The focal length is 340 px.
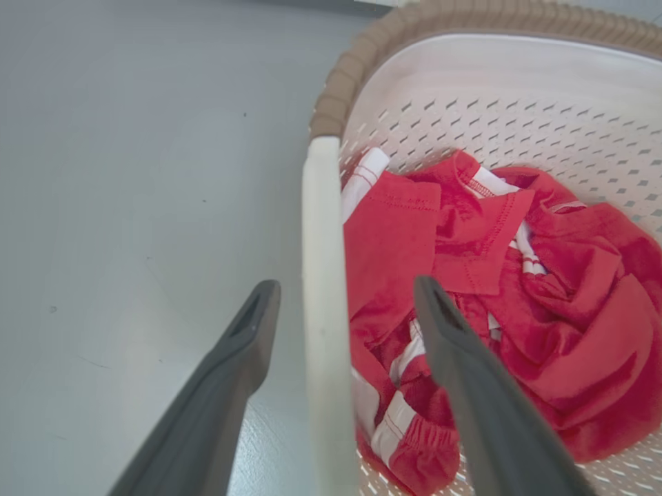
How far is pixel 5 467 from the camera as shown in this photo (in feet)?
0.710

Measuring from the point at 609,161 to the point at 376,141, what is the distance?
7.49 inches

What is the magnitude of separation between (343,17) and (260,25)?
6.9 centimetres

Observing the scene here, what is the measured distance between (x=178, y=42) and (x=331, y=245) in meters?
0.255

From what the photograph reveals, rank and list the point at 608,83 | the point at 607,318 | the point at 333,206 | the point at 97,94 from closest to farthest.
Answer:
the point at 333,206, the point at 608,83, the point at 607,318, the point at 97,94

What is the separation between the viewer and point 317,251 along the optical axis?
0.275 feet

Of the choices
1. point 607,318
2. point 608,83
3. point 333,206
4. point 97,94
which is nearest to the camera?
point 333,206

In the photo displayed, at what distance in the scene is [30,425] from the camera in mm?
221

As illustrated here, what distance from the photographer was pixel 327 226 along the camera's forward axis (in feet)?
0.282

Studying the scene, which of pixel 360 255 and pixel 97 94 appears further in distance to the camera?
pixel 97 94

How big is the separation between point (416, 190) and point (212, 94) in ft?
0.557

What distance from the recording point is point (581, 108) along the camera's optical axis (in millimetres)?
187

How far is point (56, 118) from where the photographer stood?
0.235m

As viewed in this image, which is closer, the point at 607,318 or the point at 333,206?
the point at 333,206

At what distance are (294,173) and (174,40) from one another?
0.134 meters

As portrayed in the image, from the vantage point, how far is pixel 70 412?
225mm

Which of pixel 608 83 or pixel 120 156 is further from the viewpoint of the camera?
pixel 120 156

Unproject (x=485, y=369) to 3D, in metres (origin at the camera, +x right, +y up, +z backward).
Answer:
(0.033, -0.026, -0.070)

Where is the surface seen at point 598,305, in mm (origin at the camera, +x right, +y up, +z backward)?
(182, -40, -216)

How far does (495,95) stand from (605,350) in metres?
0.178

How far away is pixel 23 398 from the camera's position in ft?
0.727

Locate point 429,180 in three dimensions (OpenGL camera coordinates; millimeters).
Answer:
(66, 46, -222)

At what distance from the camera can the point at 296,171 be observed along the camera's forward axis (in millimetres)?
262
